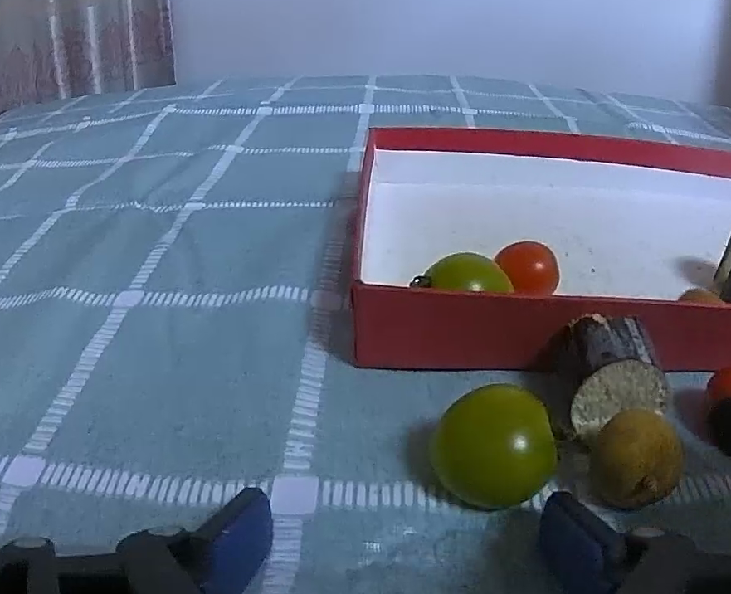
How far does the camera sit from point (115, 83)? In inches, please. 48.1
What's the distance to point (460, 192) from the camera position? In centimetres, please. 35.3
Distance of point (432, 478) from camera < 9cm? no
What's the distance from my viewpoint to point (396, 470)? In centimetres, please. 17.6
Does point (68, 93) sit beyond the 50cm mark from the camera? yes
